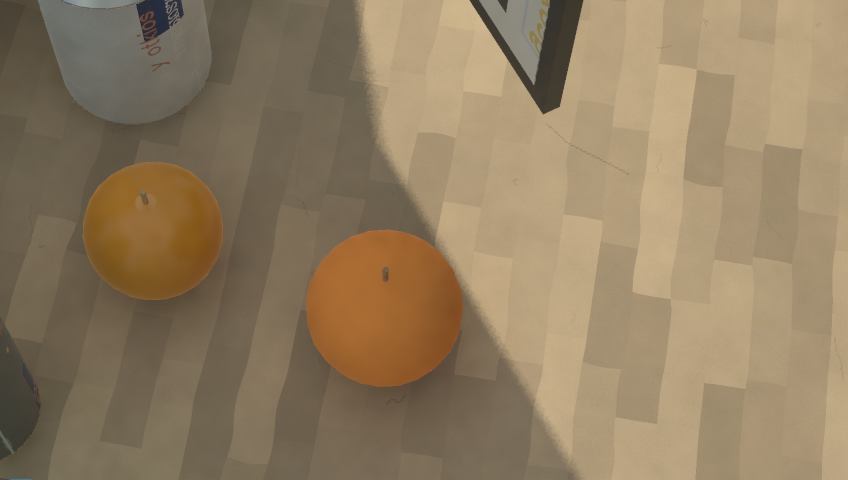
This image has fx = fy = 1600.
Question: Which is nearest the camera out of point (x=417, y=37) and point (x=362, y=379)? Reply in plain English.
Answer: Point (x=362, y=379) is the nearer one.

Question: How far off is point (x=129, y=41) from whoever took this picture? No need to be exact. Reply in plain English.
Answer: The depth is 712 mm.

Question: What depth does the camera see point (x=648, y=302) at? No need to be exact. Reply in plain English.
Answer: That's 752 mm.

Question: In the actual world, point (x=129, y=41) is how far from point (x=713, y=110)? No need to be exact. Reply in plain English.
Answer: I get 289 mm.

Question: is point (x=327, y=296) nearer to camera compared to point (x=713, y=110)
Answer: yes

Question: how far away is point (x=417, y=242) from the camera in this shot
No need to be exact. Reply in plain English.
Answer: I'd say 701 mm.

